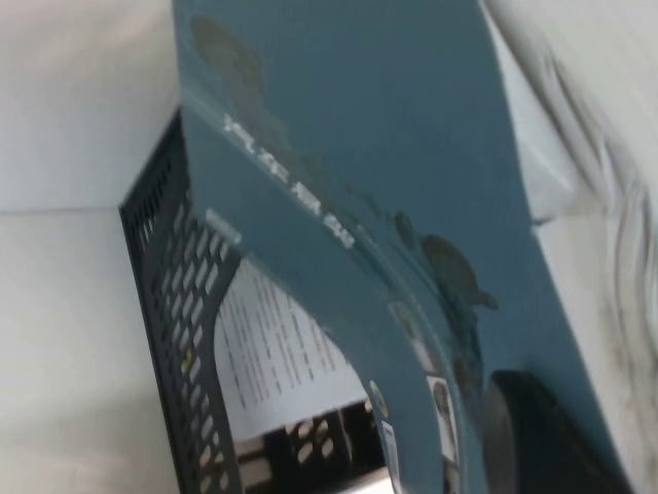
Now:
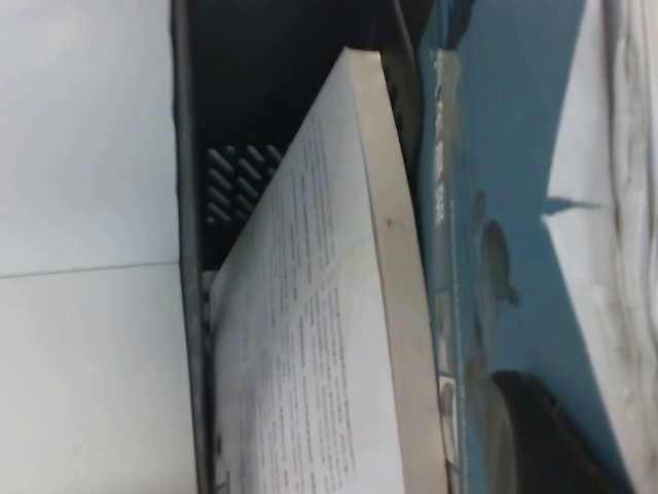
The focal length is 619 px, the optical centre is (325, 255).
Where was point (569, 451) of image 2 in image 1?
on the gripper
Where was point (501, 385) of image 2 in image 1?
on the gripper
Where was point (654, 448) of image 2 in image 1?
on the gripper
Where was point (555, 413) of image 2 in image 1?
on the gripper
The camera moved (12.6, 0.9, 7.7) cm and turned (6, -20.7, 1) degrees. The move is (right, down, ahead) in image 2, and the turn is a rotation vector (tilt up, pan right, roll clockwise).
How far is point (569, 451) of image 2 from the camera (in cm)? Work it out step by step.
In image 1: it moves with the camera, so can't triangulate
Depth: about 7.9 cm
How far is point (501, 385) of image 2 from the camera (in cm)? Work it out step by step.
In image 1: it moves with the camera, so can't triangulate
Depth: about 10.5 cm
